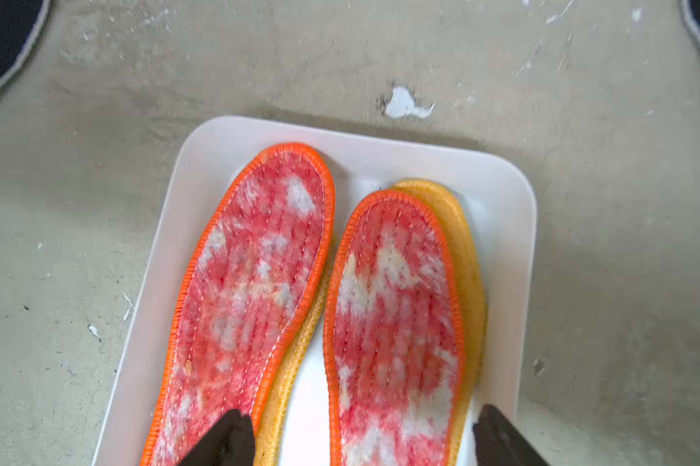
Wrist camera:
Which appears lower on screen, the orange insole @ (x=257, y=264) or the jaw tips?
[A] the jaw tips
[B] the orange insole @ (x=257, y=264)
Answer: A
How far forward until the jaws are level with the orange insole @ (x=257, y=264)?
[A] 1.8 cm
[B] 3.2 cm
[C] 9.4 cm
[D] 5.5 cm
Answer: C
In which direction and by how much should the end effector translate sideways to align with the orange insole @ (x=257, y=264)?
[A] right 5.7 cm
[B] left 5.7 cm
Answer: B
